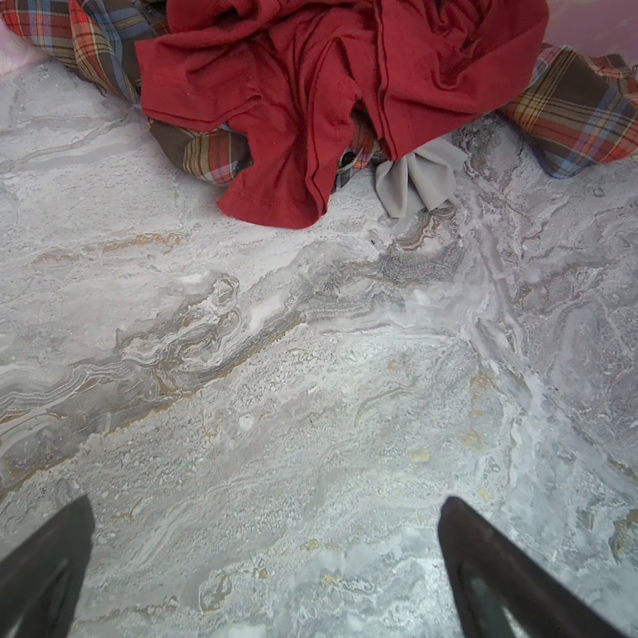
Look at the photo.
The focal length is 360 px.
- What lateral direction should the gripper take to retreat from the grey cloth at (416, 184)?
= left
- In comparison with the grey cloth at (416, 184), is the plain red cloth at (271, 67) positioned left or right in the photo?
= left
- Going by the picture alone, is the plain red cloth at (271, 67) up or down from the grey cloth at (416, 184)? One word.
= up
